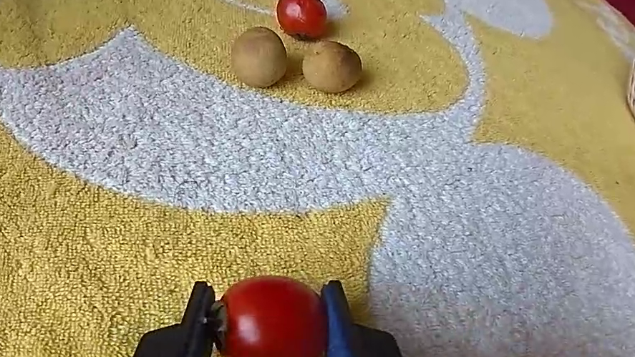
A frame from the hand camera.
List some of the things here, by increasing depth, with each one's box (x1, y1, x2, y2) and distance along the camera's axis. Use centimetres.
brown round fruit: [231, 26, 288, 88]; 19.5 cm
brown round fruit: [302, 41, 362, 94]; 19.5 cm

